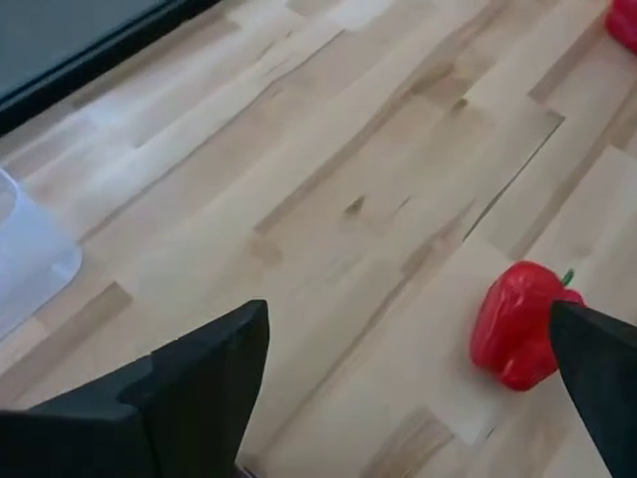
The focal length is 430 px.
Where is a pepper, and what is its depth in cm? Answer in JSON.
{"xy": [518, 325], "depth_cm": 25.4}
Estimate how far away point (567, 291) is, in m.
0.260
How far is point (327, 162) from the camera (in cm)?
36.7
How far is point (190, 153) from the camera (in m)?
0.367
